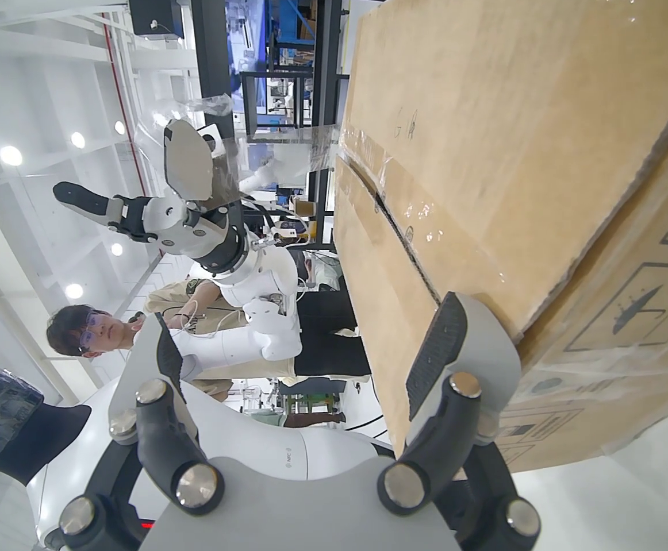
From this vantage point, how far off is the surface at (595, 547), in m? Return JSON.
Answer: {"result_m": 0.190}
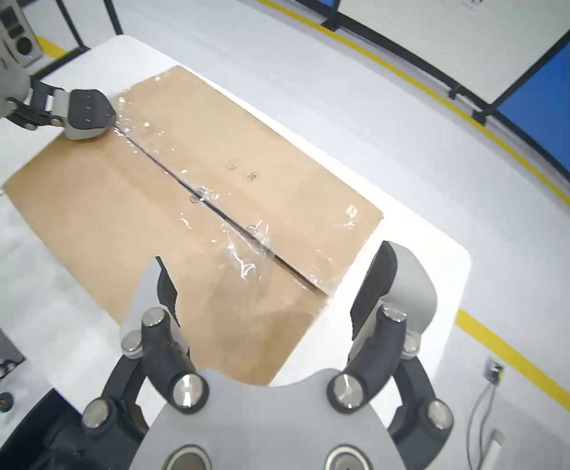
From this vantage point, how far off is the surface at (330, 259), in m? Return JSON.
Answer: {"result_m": 0.200}
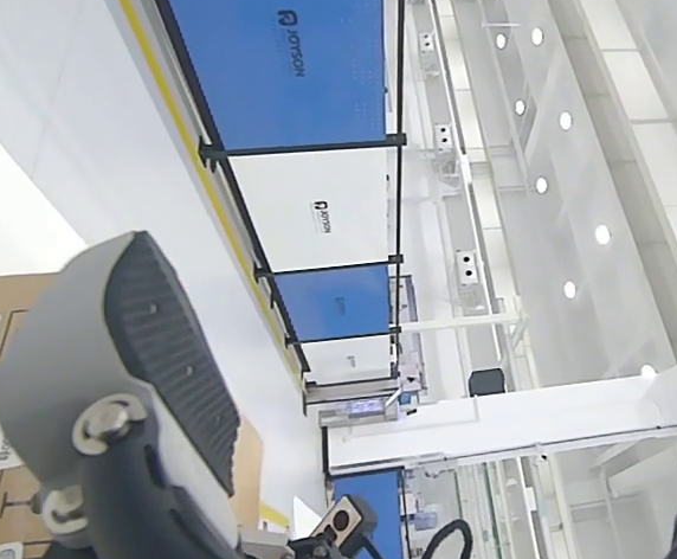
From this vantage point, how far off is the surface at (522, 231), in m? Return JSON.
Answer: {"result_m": 7.085}
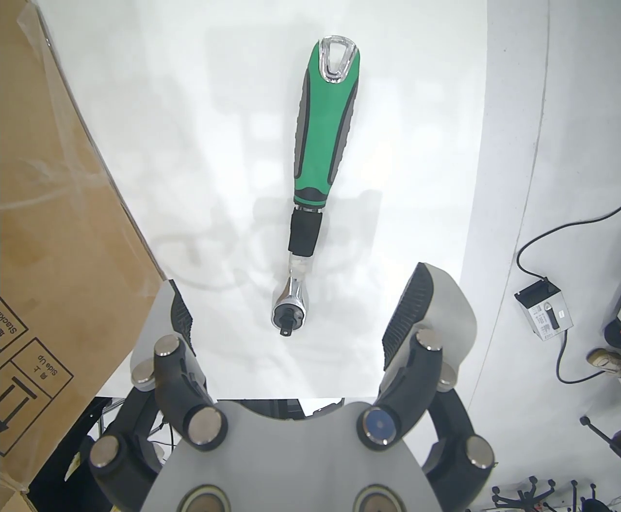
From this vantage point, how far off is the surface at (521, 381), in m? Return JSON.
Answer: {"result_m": 1.137}
